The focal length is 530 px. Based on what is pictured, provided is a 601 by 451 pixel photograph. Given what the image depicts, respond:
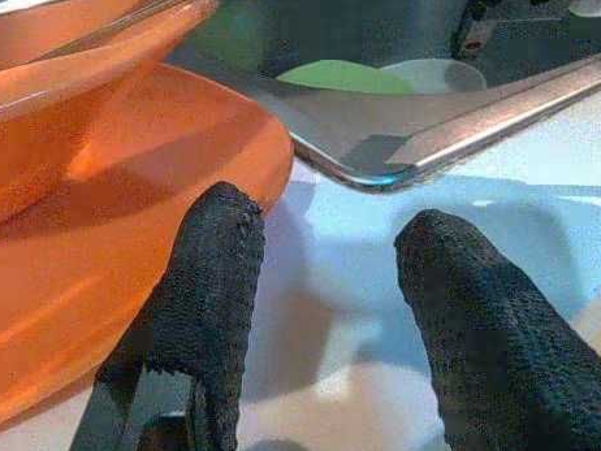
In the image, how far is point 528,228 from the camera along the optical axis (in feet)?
0.63

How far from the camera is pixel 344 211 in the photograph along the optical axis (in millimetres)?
188

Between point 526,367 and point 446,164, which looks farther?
point 446,164

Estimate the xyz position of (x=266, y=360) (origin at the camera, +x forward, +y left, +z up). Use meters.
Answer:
(0.140, 0.009, -0.036)

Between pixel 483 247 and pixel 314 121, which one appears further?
pixel 314 121

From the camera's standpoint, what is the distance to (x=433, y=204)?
19.5 cm

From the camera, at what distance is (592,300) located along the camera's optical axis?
170 mm

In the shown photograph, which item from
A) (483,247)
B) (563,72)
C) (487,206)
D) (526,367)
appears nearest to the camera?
(526,367)

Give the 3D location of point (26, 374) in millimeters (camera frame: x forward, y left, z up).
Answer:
(115, 61, -33)

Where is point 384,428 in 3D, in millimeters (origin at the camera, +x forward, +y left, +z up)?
(130, -20, -49)

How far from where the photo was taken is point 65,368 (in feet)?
0.38

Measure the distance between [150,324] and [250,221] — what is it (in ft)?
0.10

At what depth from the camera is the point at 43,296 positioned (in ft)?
0.43

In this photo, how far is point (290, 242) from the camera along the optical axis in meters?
0.17

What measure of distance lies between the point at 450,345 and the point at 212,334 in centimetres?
3.6

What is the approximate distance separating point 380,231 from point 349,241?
0.01m

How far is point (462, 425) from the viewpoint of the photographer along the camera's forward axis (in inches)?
2.91

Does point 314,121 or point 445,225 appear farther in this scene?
point 314,121

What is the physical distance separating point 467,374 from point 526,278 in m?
0.02

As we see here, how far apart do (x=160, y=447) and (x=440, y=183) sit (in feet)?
0.55

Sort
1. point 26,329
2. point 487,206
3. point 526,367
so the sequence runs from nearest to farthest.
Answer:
1. point 526,367
2. point 26,329
3. point 487,206

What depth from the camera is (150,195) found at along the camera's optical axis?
0.549 ft

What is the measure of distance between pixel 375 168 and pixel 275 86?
85 mm
